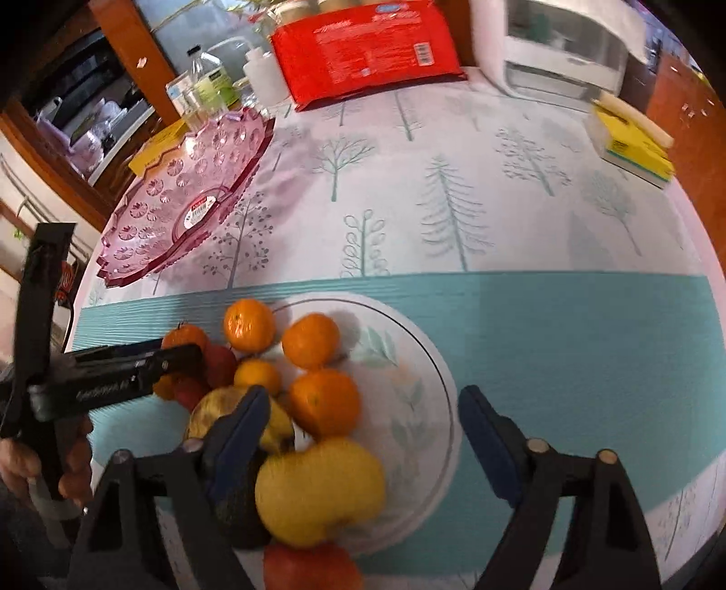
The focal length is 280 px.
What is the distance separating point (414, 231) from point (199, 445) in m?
0.214

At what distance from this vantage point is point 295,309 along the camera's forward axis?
218 mm

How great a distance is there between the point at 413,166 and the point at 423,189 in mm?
39

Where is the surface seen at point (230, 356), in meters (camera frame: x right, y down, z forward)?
(-0.099, 0.032, 0.187)

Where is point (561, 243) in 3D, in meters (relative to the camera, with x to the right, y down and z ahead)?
(0.176, -0.061, 0.196)

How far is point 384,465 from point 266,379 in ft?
0.317

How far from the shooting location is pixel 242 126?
10.96 inches

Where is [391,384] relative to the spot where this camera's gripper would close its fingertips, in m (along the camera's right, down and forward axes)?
(0.018, 0.012, 0.054)

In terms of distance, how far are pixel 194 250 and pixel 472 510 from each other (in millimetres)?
362

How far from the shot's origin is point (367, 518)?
11.8cm

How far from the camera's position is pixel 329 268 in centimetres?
22.6

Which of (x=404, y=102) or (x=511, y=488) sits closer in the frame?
(x=511, y=488)

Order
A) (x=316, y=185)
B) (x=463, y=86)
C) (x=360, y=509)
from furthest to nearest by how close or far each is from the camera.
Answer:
1. (x=463, y=86)
2. (x=316, y=185)
3. (x=360, y=509)

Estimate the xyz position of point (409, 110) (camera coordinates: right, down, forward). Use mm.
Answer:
(63, -281, 307)

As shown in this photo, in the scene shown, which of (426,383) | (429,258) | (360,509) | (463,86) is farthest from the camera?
(463,86)

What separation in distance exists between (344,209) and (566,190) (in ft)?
0.783

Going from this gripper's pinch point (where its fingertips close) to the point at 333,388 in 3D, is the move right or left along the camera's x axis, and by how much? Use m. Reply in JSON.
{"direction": "left", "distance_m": 0.019}

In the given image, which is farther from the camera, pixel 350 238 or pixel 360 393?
pixel 350 238

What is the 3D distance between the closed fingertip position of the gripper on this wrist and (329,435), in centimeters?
4.7

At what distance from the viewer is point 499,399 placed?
165 millimetres

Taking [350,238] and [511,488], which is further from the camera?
[350,238]

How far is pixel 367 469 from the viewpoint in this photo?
0.123 metres

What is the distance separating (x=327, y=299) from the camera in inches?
8.51

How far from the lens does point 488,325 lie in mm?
185

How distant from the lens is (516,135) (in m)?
0.258

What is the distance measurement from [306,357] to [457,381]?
3.96 inches

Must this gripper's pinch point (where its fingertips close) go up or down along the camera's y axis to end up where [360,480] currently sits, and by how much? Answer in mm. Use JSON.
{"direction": "down", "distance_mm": 44}
